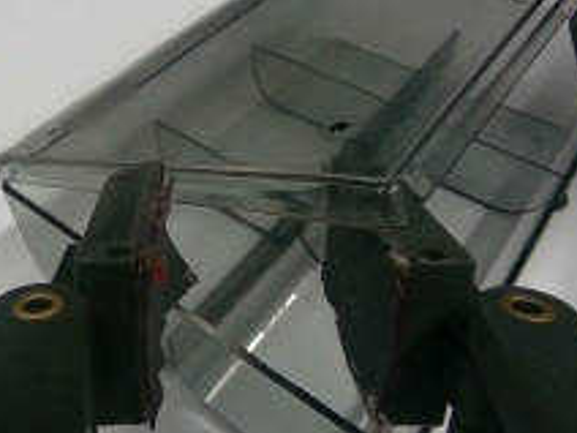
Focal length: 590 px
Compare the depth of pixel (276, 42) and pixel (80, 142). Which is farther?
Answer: Probably pixel (276, 42).
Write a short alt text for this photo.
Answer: Two dark gripper jaws with worn inner pads in front of a see-through, grey-tinted container with dividers.
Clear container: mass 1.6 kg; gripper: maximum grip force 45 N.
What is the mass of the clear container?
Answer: 1.6 kg
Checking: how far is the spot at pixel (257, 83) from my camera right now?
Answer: About 25 cm from the camera.
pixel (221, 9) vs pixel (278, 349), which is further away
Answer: Pixel (221, 9) is the farther one.
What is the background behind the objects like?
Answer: The background is a plain, pale whitish surface.
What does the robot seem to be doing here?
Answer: Handling a clear container
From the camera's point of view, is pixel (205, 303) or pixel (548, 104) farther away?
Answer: Pixel (548, 104), it's more distant.
